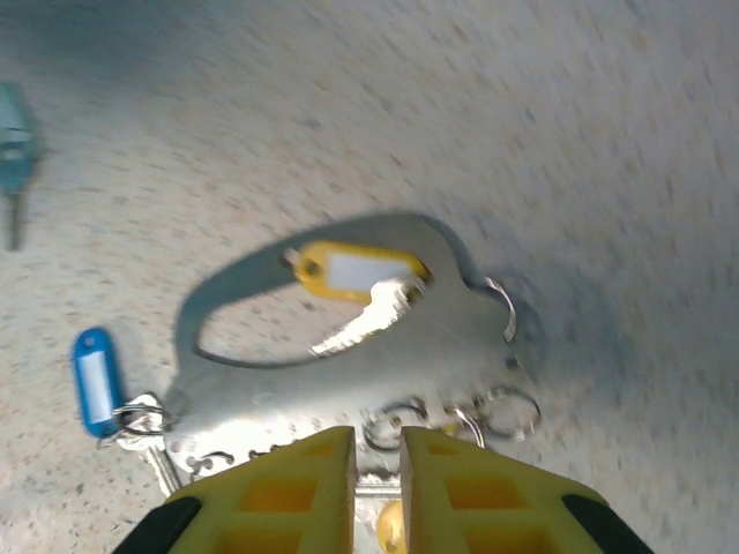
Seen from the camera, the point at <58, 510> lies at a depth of 204 mm.
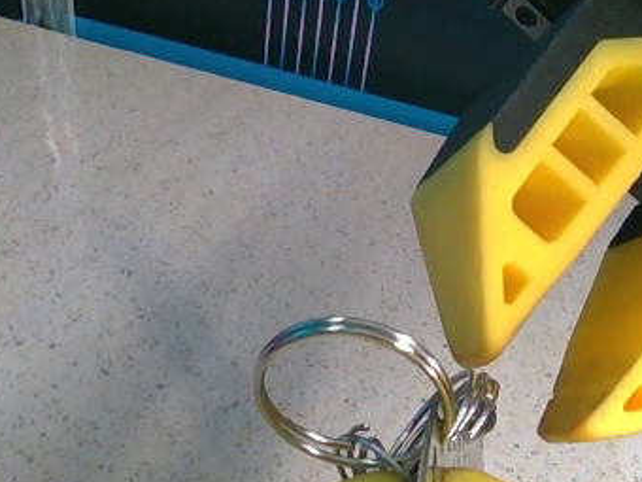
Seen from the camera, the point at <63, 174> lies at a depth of 572 mm.
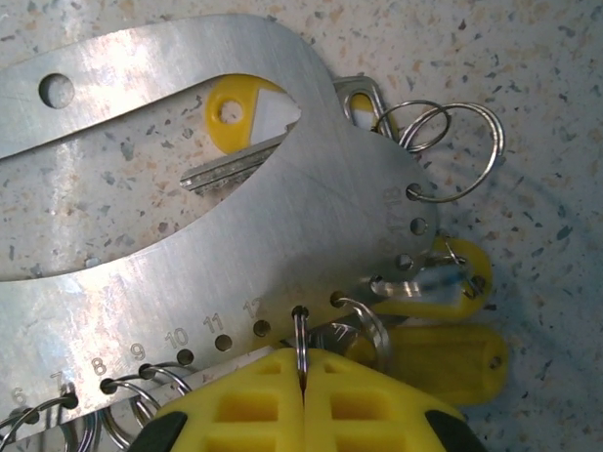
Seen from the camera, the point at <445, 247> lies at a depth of 99 mm.
